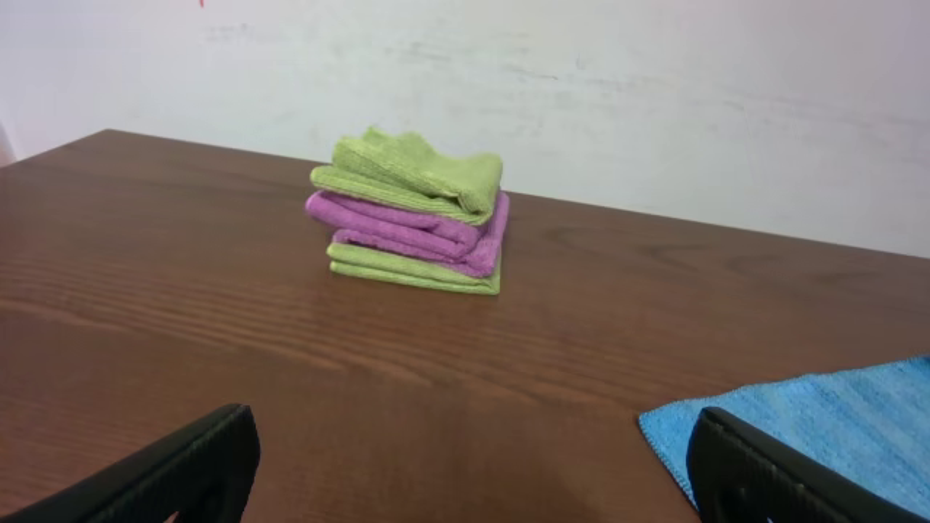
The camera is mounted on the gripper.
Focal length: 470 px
(1) What distance separates the blue cloth seen at (850, 414) from the camera (cm)? Tell me briefly.
Solution: 34.6 cm or so.
(2) What distance separates the light green cloth seen at (388, 172) from the camera (cm)? Tell me briefly.
Solution: 38.9 cm or so.
(3) gripper has to go left to reach the blue cloth seen at (850, 414)? (Y/N)
Solution: N
(4) How far to the side of the end effector does the light green cloth seen at (388, 172) lie (cm)? Answer in a sentence.
Solution: It's 6.6 cm to the left.
